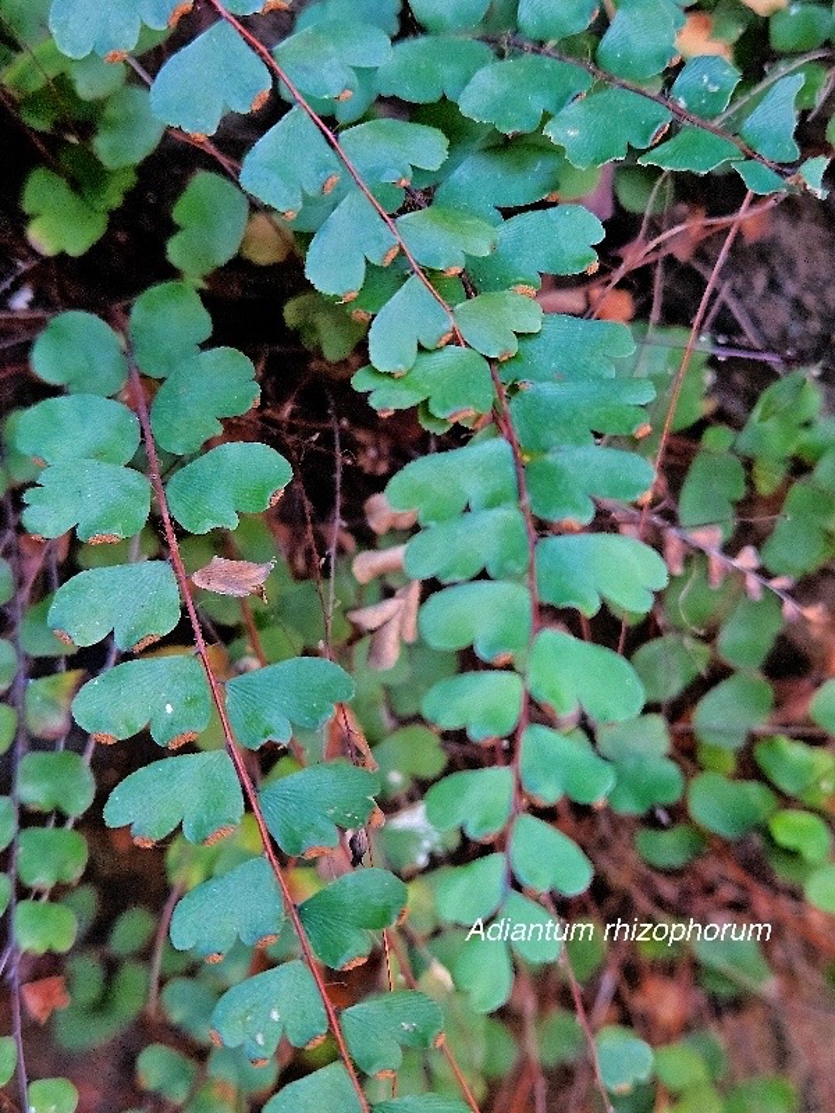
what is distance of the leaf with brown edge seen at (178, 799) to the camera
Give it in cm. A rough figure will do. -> Somewhere near 10 centimeters.
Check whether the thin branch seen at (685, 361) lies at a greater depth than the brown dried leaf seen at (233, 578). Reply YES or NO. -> YES
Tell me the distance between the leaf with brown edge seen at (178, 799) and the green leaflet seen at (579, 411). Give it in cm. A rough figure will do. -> Straight line: 5 centimeters.
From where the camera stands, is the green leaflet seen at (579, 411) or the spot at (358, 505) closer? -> The green leaflet seen at (579, 411) is closer.
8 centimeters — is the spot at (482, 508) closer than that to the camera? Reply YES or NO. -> NO
